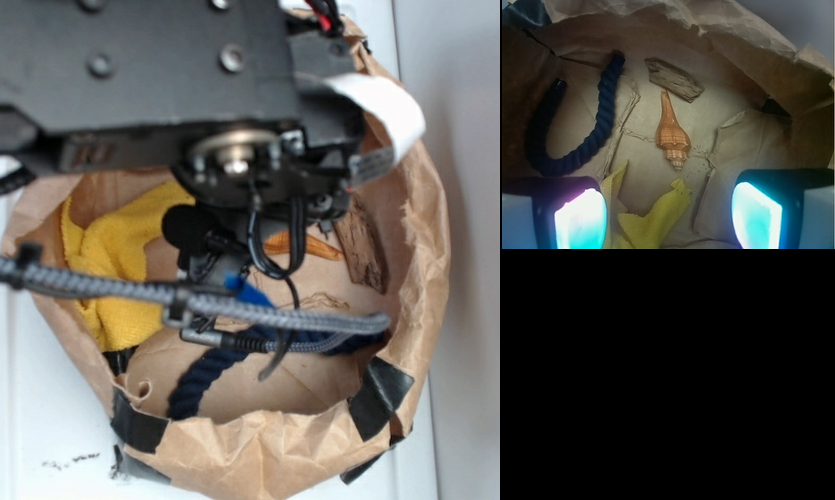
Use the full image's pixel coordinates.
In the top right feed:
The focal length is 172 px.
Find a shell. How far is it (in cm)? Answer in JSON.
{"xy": [672, 136], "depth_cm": 16.1}
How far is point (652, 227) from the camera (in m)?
0.146
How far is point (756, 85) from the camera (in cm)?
17.0
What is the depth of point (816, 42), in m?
0.186
